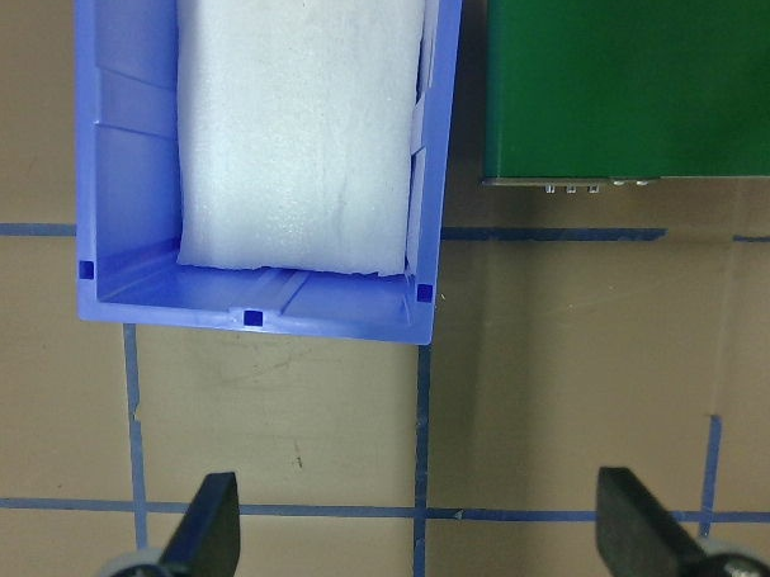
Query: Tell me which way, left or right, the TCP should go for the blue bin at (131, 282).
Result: Left
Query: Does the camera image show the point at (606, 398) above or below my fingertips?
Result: Above
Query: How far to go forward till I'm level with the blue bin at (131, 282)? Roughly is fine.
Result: 21 centimetres
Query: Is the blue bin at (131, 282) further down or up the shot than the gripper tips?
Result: Up
